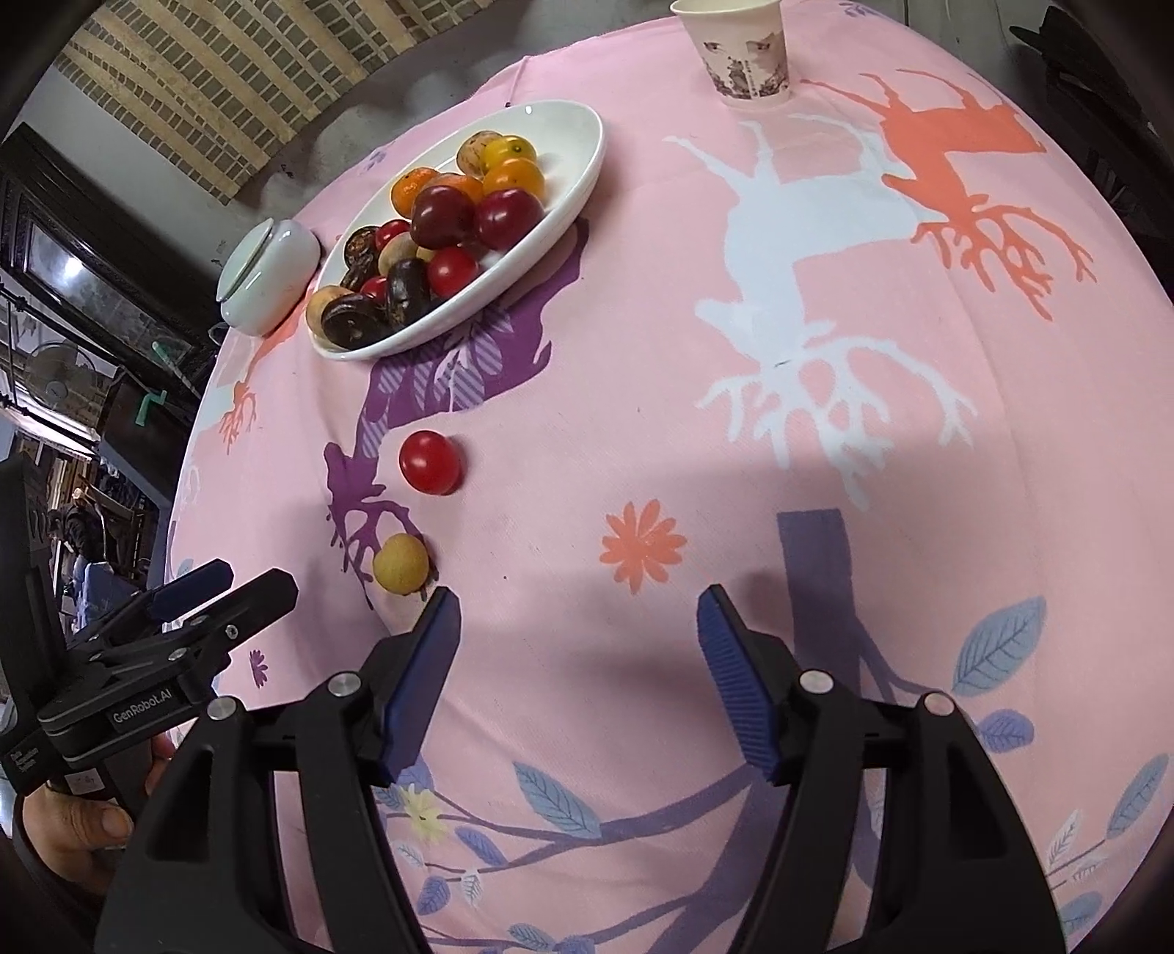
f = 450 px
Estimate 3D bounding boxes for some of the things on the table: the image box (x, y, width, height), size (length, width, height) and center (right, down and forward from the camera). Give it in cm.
1. yellow round fruit: [372, 533, 58, 62]; [2.6, 2.3, 2.1]; [-8.1, 4.1, 19.3] cm

